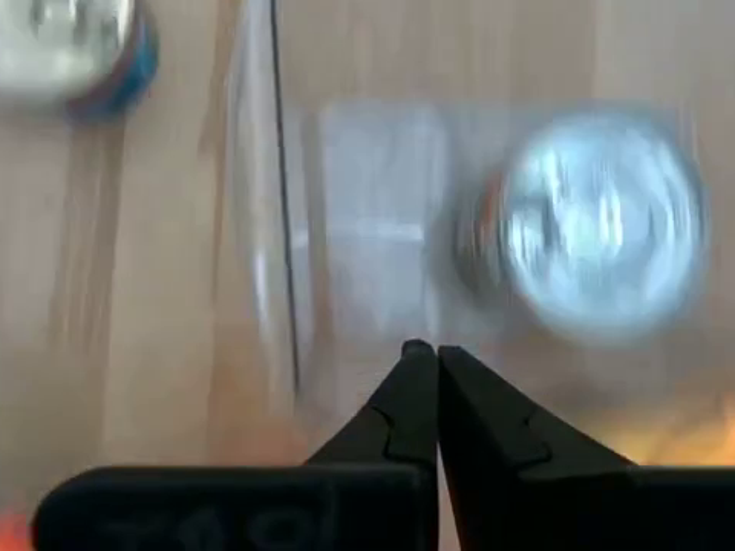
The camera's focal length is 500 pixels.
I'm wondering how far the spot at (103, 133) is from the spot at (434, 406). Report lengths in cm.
Somewhere around 22.1 centimetres.

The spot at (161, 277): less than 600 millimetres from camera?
Yes.

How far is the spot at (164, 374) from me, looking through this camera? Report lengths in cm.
22.9 centimetres.

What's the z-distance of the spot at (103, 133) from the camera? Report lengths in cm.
Its depth is about 23.0 centimetres.

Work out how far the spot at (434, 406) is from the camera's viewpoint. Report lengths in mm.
Depth: 74 millimetres.

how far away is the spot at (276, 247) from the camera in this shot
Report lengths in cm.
I'd say 23.6 centimetres.

